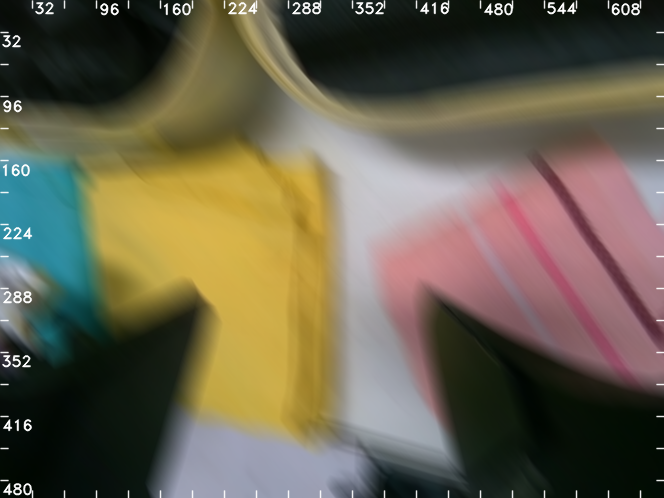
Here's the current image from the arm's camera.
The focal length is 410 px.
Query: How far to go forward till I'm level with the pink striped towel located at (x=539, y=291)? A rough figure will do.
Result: around 69 mm
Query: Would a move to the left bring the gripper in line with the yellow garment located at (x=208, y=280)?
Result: yes
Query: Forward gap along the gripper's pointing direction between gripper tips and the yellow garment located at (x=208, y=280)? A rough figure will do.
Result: around 134 mm
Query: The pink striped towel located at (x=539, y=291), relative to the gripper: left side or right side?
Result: right
